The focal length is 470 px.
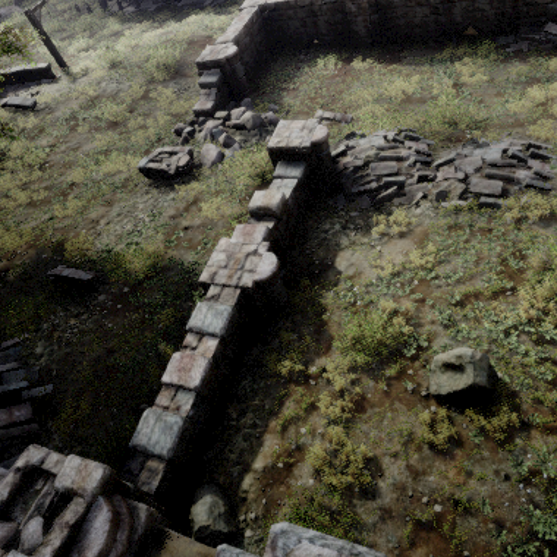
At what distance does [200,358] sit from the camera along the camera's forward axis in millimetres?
9164

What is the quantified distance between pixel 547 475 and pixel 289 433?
4053mm

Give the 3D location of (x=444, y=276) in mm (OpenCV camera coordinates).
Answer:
(3602, -119, 10250)

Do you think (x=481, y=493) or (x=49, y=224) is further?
(x=49, y=224)

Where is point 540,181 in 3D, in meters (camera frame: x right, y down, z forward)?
(6.56, -2.49, 11.45)

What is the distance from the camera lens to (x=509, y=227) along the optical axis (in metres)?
10.6

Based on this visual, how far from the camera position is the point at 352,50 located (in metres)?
19.5

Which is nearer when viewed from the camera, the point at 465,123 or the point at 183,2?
the point at 465,123

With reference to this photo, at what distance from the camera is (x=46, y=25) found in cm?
2975

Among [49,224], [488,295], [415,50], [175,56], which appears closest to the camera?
[488,295]

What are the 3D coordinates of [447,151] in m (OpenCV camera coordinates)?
(5.04, -3.82, 13.47)

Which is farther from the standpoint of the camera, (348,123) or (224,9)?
(224,9)

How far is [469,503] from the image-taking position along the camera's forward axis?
7257 mm

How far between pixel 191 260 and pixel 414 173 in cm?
673

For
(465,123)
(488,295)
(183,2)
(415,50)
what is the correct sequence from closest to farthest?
(488,295)
(465,123)
(415,50)
(183,2)

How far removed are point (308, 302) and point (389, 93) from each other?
31.7 feet

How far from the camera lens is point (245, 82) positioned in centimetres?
1820

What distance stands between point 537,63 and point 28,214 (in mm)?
18676

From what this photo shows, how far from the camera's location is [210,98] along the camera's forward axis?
56.7ft

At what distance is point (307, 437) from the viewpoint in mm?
8840

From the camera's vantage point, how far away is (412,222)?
1183 centimetres

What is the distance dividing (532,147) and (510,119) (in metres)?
2.04

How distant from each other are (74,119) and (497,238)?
17.4m
